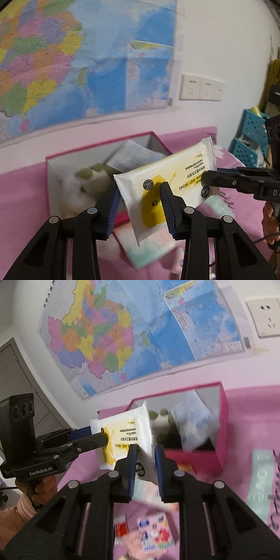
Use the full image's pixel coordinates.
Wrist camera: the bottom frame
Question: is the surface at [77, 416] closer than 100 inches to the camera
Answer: yes

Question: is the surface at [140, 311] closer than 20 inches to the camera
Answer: yes

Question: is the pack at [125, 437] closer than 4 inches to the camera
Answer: no

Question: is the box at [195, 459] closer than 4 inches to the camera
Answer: no

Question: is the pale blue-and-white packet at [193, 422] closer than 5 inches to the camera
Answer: no

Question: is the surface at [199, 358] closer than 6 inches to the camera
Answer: no

